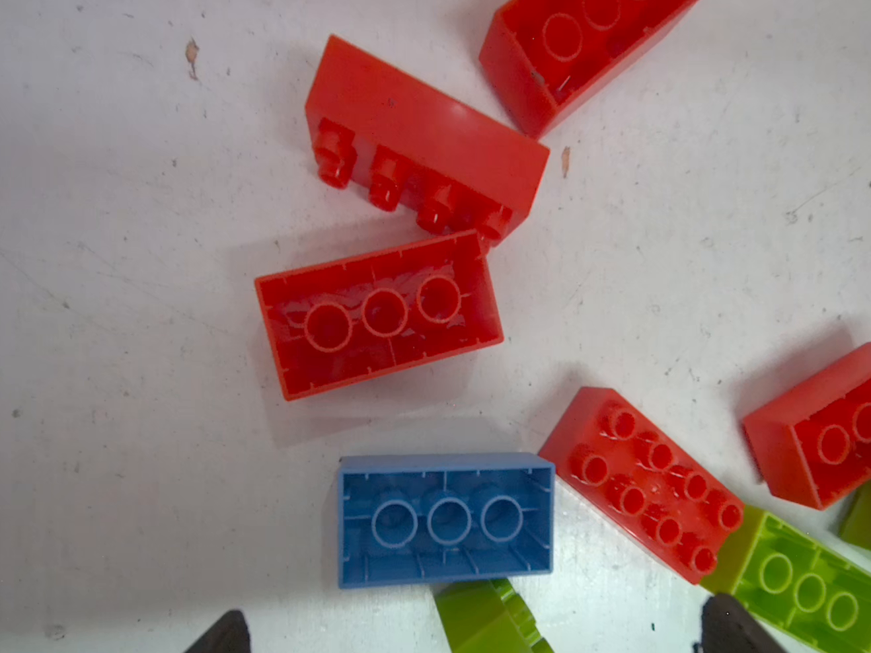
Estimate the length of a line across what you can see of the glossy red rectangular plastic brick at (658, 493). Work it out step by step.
True size ≈ 6.7 cm
Opposite edges: (563, 414), (720, 546)
Size in the image = √((720 - 563)² + (546 - 414)²) = 205 px
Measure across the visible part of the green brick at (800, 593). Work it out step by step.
True size ≈ 3.1 cm
Opposite edges: (781, 629), (825, 549)
Size in the image = √((825 - 781)² + (629 - 549)²) = 91 px
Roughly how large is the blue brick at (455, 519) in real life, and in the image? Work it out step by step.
True size ≈ 6.3 cm
Opposite edges: (339, 522), (552, 518)
Size in the image = √((552 - 339)² + (522 - 518)²) = 213 px
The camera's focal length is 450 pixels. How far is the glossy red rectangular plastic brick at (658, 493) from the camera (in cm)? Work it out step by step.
Depth = focal length × true size / size in the image = 450 × 6.7 / 205 = 14.7 cm
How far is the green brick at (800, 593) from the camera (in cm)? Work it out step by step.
Depth = focal length × true size / size in the image = 450 × 3.1 / 91 = 15.3 cm
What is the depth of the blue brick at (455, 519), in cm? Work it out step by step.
Depth = focal length × true size / size in the image = 450 × 6.3 / 213 = 13.3 cm
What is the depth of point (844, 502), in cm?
18.2
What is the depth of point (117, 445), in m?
0.134
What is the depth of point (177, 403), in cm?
13.6
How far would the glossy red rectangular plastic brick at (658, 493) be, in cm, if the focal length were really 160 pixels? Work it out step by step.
Depth = focal length × true size / size in the image = 160 × 6.7 / 205 = 5.2 cm
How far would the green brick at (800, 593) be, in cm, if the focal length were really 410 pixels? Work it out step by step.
Depth = focal length × true size / size in the image = 410 × 3.1 / 91 = 14.0 cm
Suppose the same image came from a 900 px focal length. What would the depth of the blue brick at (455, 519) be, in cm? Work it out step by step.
Depth = focal length × true size / size in the image = 900 × 6.3 / 213 = 26.6 cm
